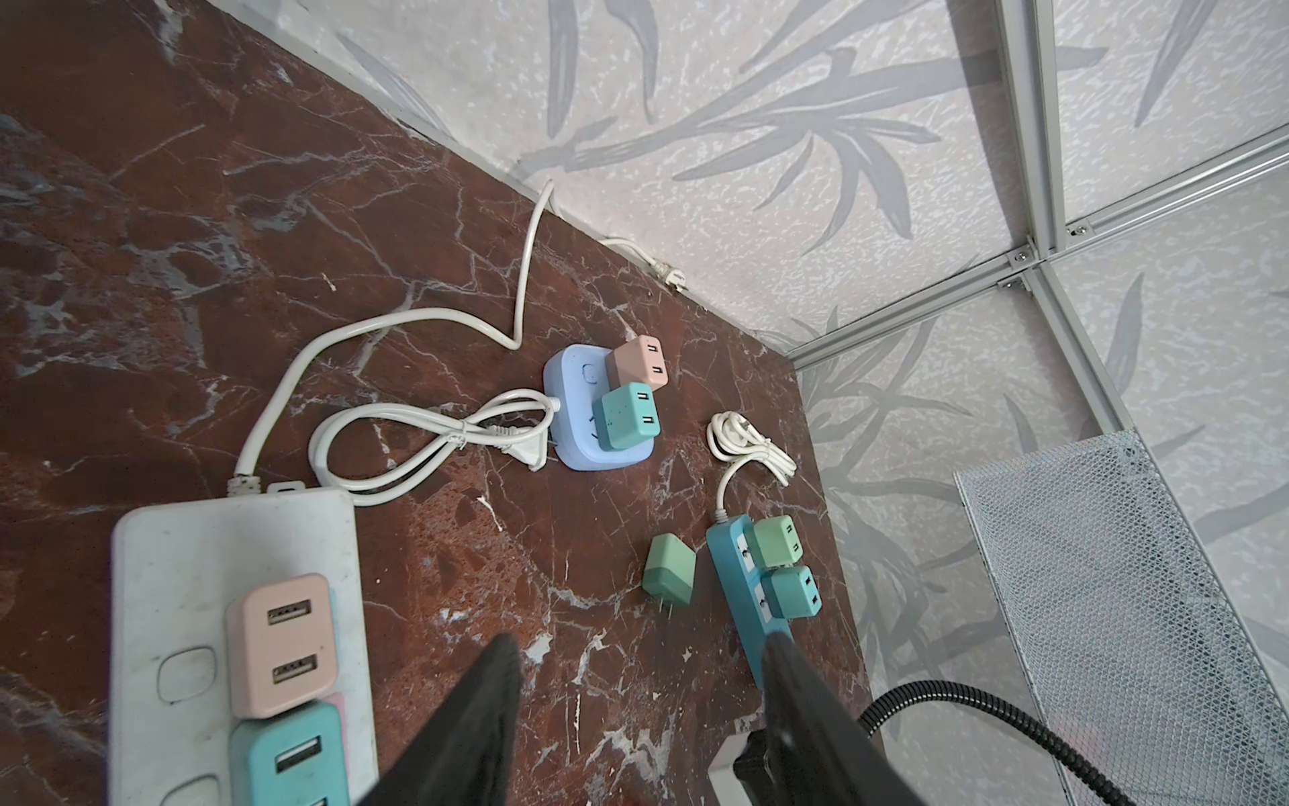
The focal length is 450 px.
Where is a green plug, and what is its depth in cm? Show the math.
Position in the image: (668, 567)
Opposite edges: (646, 563), (694, 573)
Span in the image = sqrt((694 - 646)**2 + (573 - 563)**2) = 49 px
Real span ~ 4.5 cm
Distance from the camera = focal length * real span / span in the image = 450 * 4.5 / 49 = 41.3 cm
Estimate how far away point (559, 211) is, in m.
0.460
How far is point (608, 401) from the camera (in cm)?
35.6
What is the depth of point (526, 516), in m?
0.329
